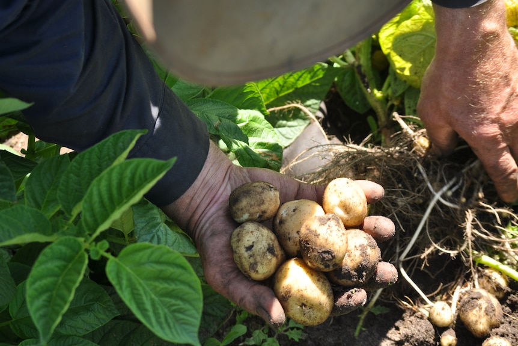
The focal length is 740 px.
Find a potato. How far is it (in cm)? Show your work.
Pixel: (303, 292)
Opposite edges: (283, 263), (323, 321)
Size in the image = √((323 − 283)² + (321 − 263)²) = 70 px
Physical size ≈ 6.0 cm
Distance from the camera = focal length × physical size ÷ size in the image = 740 × 6.0 ÷ 70 = 63.4 cm
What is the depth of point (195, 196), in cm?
67.7
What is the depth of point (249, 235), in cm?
63.3
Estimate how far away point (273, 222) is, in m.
0.68
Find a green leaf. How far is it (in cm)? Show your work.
Pixel: (54, 283)
Opposite edges: (39, 338), (71, 237)
Size in the image = √((71 − 39)² + (338 − 237)²) = 106 px
Physical size ≈ 6.7 cm
Distance from the camera = focal length × physical size ÷ size in the image = 740 × 6.7 ÷ 106 = 46.8 cm
